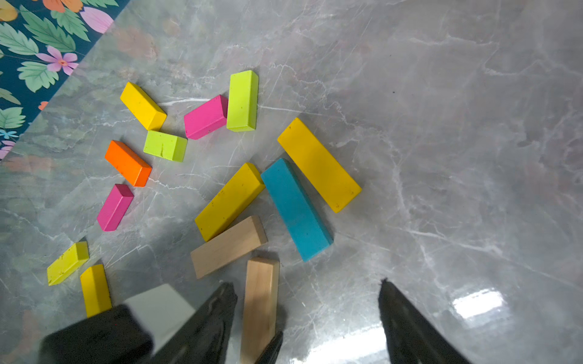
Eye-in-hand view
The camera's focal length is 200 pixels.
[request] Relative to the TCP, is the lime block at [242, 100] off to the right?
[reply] no
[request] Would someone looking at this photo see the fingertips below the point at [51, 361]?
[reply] no
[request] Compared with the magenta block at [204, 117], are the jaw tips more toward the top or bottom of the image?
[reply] bottom
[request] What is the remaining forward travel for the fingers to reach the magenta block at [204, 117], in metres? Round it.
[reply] 0.19 metres
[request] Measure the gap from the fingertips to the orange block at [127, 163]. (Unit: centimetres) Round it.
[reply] 32 centimetres
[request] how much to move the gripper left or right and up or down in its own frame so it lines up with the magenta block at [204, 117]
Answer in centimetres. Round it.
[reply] left: 11 centimetres, then up: 4 centimetres
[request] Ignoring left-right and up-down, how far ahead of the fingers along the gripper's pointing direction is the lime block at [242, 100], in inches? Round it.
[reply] 7 inches
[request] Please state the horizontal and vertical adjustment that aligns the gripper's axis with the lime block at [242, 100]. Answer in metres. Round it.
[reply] left: 0.06 metres, then up: 0.06 metres
